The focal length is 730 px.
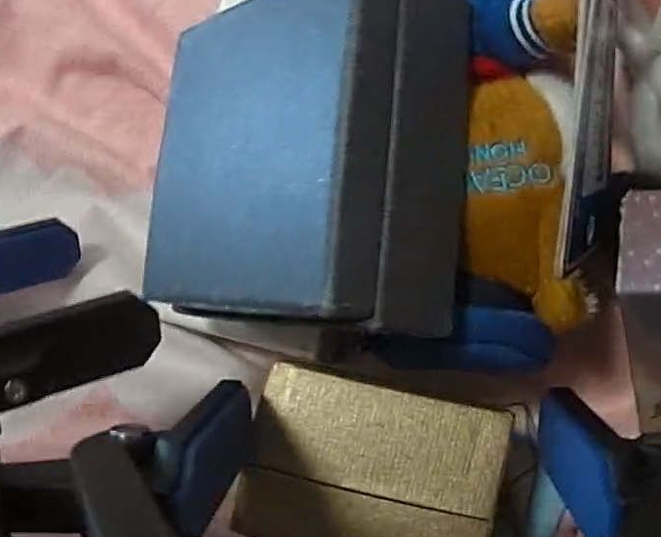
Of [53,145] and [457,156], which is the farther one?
[53,145]

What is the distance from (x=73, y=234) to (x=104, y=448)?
0.426ft

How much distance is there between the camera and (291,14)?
14.4cm

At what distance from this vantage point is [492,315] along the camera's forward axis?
0.489 feet

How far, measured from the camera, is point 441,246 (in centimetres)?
13.6

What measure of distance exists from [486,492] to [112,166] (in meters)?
0.17

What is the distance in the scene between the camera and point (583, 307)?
14.2 cm

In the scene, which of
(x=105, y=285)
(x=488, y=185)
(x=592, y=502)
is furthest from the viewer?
(x=105, y=285)

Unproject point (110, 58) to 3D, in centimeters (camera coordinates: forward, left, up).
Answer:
(23.8, 7.7, 7.1)

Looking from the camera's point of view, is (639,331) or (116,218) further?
(116,218)

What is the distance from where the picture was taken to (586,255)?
0.454ft

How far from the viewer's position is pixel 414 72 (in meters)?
0.13

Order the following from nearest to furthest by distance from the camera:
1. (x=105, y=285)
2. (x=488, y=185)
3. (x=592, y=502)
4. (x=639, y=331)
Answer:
1. (x=592, y=502)
2. (x=639, y=331)
3. (x=488, y=185)
4. (x=105, y=285)

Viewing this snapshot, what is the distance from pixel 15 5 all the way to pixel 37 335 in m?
0.15

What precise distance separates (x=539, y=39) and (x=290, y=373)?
85 mm

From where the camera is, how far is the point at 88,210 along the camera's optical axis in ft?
0.76

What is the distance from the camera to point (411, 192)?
0.430ft

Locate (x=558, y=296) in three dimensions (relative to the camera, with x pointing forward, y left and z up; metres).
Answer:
(0.142, -0.045, -0.006)

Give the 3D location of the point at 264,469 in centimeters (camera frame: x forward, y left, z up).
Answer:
(13.3, 1.3, -3.7)

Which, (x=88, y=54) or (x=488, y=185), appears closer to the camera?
(x=488, y=185)

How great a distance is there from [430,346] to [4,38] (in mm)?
191

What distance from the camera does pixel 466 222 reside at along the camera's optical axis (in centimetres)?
14.8

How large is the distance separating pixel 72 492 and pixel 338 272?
0.191 feet
